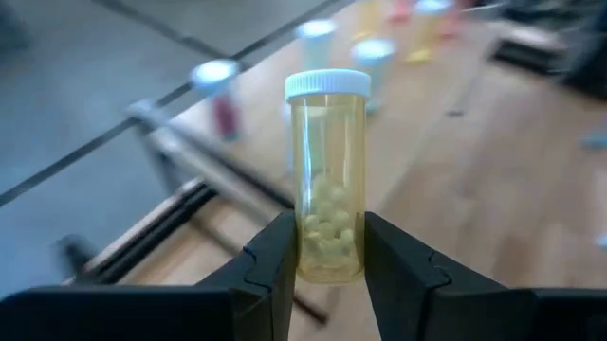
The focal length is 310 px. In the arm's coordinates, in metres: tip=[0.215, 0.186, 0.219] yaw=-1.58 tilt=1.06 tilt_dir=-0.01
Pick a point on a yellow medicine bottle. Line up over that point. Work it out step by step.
Yellow medicine bottle: pixel (329, 189)
Going straight down, the gripper lands at: (334, 226)
Offset right in the image ≈ -0.003 m
Offset up in the image ≈ 0.000 m
Image right, in the arm's axes = (cos(yaw), sin(yaw)) = (cos(-1.58), sin(-1.58)) = (-0.009, -1.000)
Image up, in the arm's axes = (-sin(yaw), cos(yaw)) = (1.000, -0.009)
Move = offset right × image right + offset up × image up = -0.003 × (-0.009, -1.000) + 0.000 × (1.000, -0.009) = (0.000, 0.003) m
Target = tip + move = (0.215, 0.186) + (0.000, 0.003) = (0.215, 0.189) m
Distance to move = √(0.000² + 0.003²) = 0.003 m
Lined up to begin with (within 0.02 m)? 0.003 < 0.02, so yes
